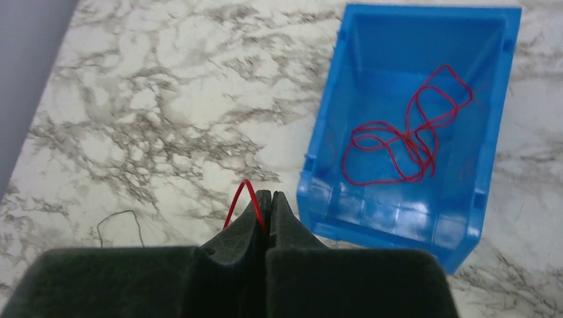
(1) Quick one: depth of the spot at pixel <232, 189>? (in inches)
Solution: About 16.3 inches.
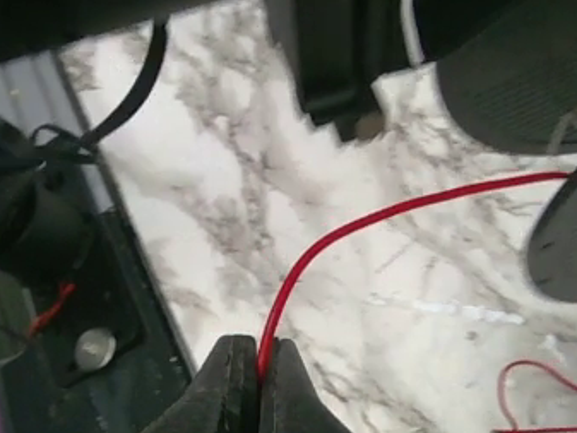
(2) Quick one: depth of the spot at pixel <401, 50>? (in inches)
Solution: About 6.1 inches.
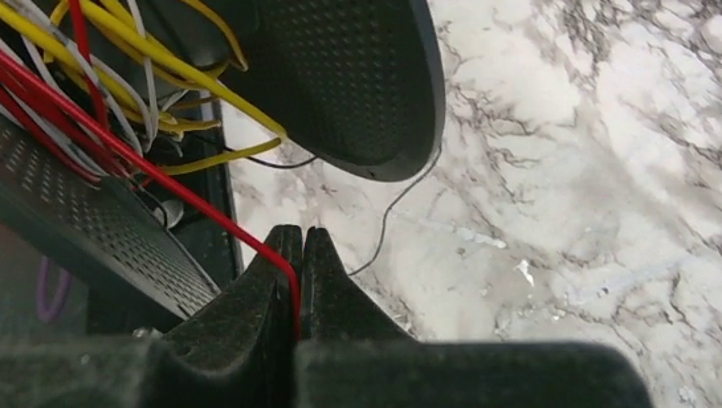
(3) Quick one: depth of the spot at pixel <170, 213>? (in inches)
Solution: About 18.2 inches.
